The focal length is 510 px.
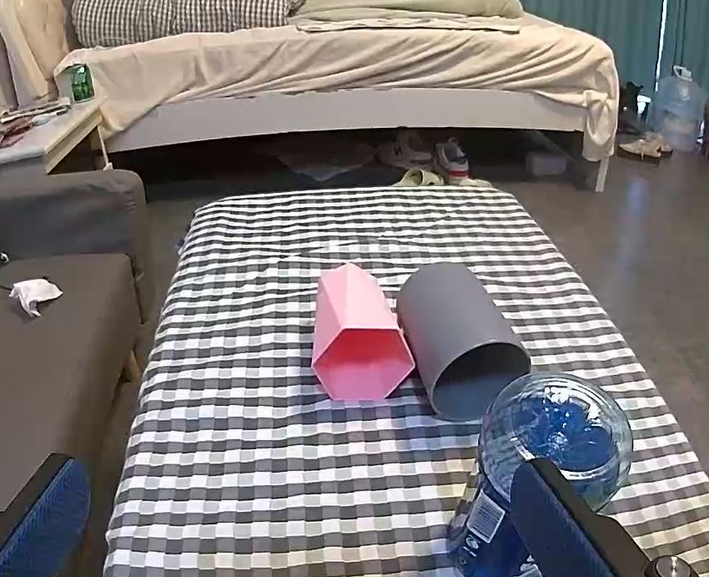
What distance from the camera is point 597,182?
1.850 m

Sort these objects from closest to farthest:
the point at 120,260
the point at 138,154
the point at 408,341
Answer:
the point at 408,341 → the point at 120,260 → the point at 138,154

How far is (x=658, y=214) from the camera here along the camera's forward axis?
69.46 inches

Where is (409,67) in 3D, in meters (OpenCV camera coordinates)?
(0.191, -0.723, 1.568)

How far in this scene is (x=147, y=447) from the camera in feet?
1.016

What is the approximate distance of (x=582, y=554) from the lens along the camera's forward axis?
7.5 centimetres

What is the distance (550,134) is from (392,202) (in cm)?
181.7

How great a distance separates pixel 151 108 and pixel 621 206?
1.739 metres

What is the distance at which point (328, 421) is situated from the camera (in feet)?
1.107

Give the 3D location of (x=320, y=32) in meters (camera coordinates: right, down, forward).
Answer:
(-0.091, -0.827, 1.515)

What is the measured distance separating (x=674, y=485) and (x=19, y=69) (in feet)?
6.191

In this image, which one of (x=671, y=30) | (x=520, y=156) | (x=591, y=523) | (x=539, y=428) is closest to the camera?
(x=591, y=523)

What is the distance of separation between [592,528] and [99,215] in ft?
3.273

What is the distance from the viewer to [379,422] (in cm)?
33.7

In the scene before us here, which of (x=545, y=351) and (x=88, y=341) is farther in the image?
(x=88, y=341)

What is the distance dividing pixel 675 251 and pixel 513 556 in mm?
1709

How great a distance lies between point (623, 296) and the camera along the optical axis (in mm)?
1323

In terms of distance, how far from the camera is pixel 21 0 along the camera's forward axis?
1230 millimetres

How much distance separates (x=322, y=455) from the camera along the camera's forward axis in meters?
0.314

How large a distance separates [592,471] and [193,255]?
42.9cm

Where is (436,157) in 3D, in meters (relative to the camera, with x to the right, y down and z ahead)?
(0.316, -0.494, 1.884)

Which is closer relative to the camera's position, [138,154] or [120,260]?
[120,260]

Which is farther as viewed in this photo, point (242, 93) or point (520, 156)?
point (520, 156)
